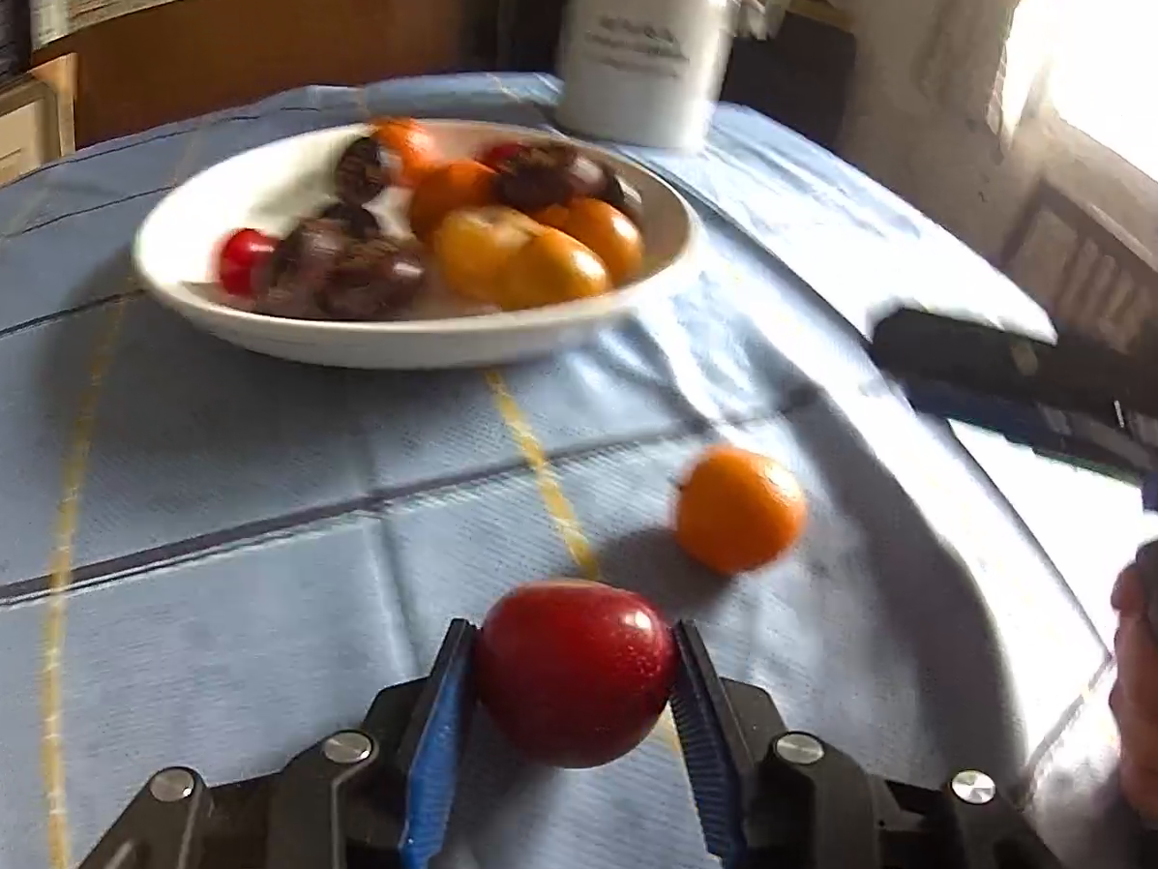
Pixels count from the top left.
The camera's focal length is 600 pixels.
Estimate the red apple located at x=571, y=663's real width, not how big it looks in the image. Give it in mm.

36mm.

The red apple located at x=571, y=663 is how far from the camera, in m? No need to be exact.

0.10m.

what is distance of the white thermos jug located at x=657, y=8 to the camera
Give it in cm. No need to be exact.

36cm.

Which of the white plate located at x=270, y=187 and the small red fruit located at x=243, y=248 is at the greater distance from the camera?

The white plate.

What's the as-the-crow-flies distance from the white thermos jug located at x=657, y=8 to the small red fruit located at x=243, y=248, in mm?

387mm.

